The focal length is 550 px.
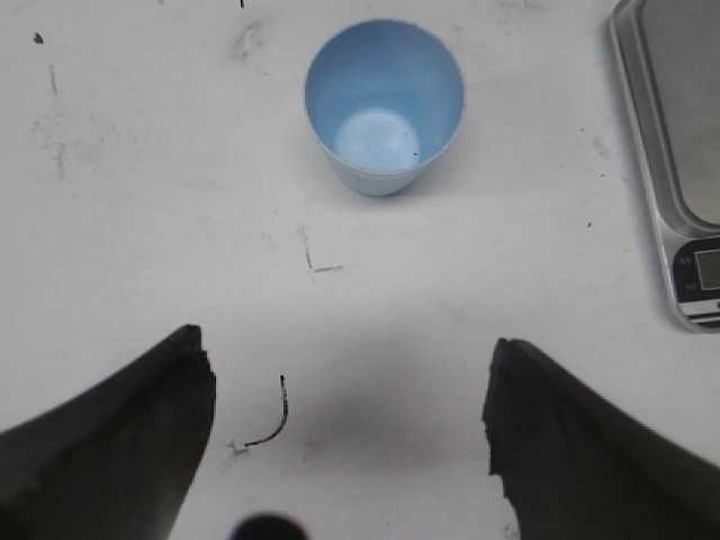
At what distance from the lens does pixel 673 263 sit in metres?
0.31

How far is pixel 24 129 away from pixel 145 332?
14.4 centimetres

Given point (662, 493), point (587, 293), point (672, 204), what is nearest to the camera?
point (662, 493)

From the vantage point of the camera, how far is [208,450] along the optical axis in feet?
1.00

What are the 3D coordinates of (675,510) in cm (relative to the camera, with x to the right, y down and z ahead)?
(3.6, 3.0, 6.3)

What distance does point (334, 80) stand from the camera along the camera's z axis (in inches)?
11.45

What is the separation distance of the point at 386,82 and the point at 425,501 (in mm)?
231

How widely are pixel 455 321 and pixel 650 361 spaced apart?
0.11 metres

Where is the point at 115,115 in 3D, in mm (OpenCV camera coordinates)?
(-149, -78, 336)

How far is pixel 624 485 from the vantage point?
0.07 metres

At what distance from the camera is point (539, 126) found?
0.34m

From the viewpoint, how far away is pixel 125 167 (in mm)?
330

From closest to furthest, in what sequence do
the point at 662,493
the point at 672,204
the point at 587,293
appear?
1. the point at 662,493
2. the point at 672,204
3. the point at 587,293

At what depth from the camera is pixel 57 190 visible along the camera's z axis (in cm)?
32.7

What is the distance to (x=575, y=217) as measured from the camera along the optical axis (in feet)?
1.08

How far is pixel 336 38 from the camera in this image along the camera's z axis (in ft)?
0.89

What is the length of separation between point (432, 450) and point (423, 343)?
0.06m

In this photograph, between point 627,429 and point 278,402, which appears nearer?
point 627,429

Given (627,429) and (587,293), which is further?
(587,293)

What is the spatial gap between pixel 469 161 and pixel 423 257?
0.07m

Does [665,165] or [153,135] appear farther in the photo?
[153,135]

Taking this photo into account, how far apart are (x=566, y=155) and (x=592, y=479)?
0.29 metres

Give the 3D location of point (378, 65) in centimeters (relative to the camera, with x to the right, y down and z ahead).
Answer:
(0.9, -9.6, 29.5)
